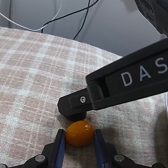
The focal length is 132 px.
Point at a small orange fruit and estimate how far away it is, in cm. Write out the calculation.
Location: (79, 132)
Opposite edges: (80, 120), (80, 146)
Size in the image = 146 − 120 = 26 px
Actual size ≈ 2.5 cm
Distance from the camera = focal length × actual size ÷ size in the image = 132 × 2.5 ÷ 26 = 12.7 cm
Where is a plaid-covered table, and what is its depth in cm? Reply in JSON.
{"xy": [0, 76], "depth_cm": 14.3}
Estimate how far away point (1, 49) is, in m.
0.173
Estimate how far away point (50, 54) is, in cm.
19.8
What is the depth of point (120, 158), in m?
0.077
